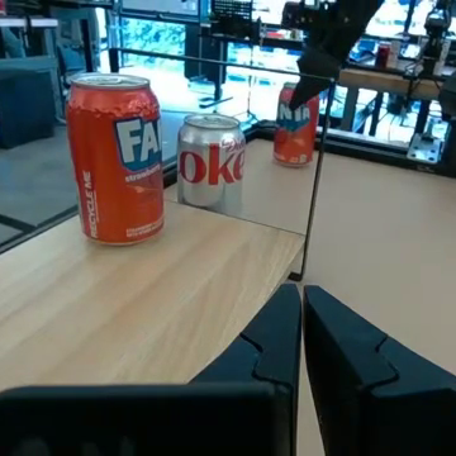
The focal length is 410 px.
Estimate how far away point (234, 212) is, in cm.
43.0
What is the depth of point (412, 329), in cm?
35.1
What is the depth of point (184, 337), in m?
0.241
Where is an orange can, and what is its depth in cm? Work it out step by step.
Position in the image: (114, 157)
Endpoints: (111, 74), (119, 245)
Size in the image = √((119 − 111)² + (245 − 74)²) = 171 px
True size ≈ 12.7 cm
Depth = focal length × true size ÷ size in the image = 410 × 12.7 ÷ 171 = 30.5 cm
